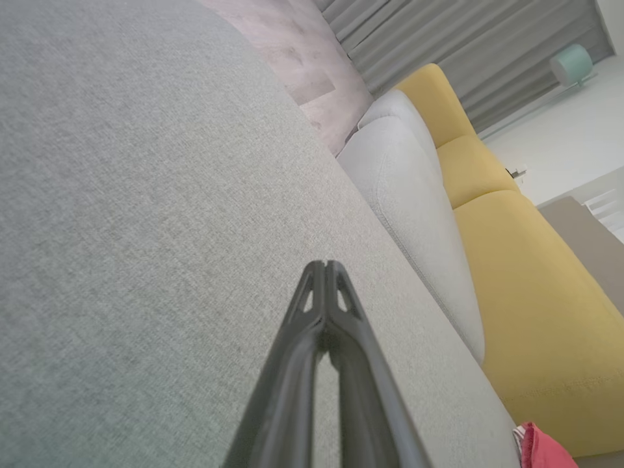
Is the surface at (335, 112) farther from the camera than the garment at pixel (542, 448)? Yes or no?
Answer: Yes
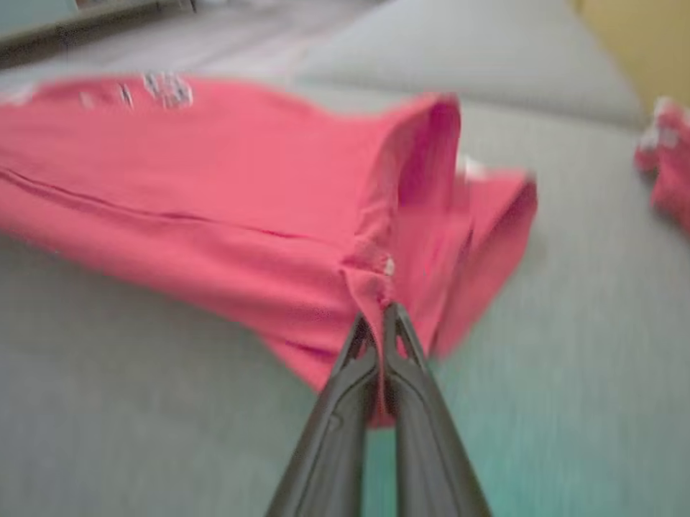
Is the surface at (90, 128) farther from the camera than the red cloth at pixel (204, 194)? Yes or no?
Answer: Yes
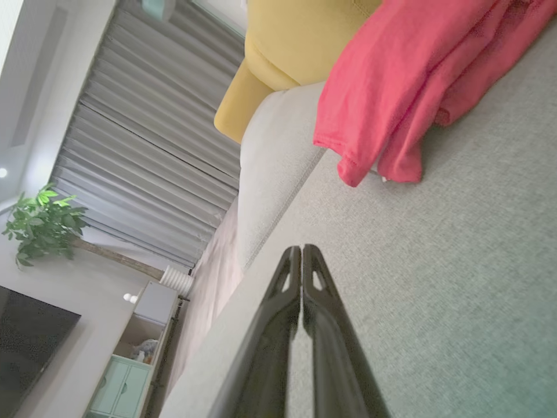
Is the surface at (106, 113) farther from the camera than the plant at pixel (43, 223)? Yes or no?
Answer: Yes
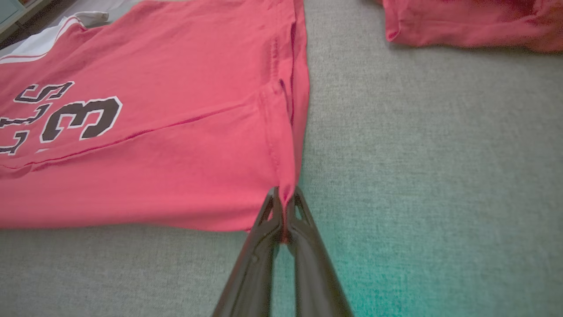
Is the surface at (466, 233) farther from the camera than the surface at (442, 133)? Yes or no?
Answer: No
